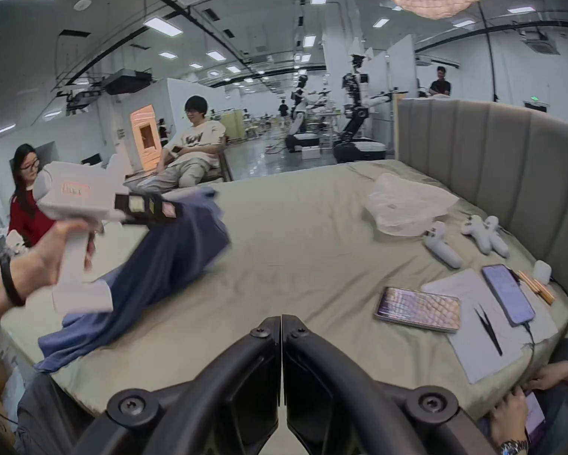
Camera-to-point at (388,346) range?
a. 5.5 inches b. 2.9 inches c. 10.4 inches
c. 10.4 inches
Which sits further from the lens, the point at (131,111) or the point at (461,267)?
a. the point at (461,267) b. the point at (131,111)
b. the point at (131,111)
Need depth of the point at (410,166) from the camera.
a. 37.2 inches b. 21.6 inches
a. 37.2 inches
